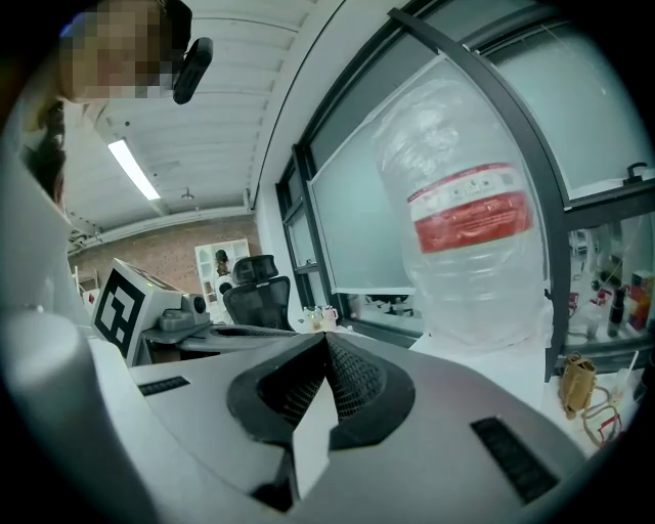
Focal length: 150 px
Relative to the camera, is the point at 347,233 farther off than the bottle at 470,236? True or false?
true
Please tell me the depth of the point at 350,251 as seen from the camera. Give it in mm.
1317 mm
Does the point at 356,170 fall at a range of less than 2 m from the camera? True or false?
true
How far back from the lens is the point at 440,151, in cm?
16.3 cm
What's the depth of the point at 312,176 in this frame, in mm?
1642 mm
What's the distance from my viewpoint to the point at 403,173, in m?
0.227 m
